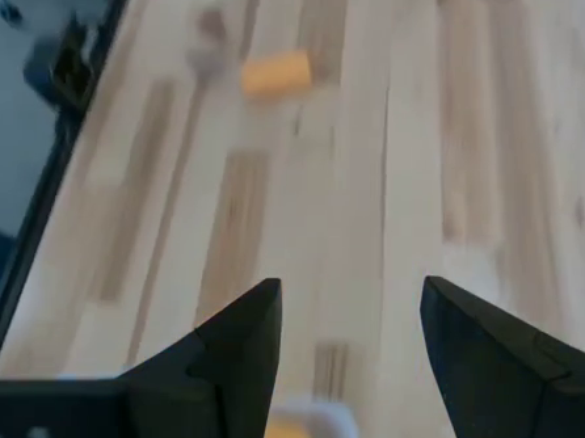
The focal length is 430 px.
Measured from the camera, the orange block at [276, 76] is 37.3cm away.
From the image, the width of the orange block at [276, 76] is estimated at 3.5cm.
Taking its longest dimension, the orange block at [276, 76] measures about 6.1cm.
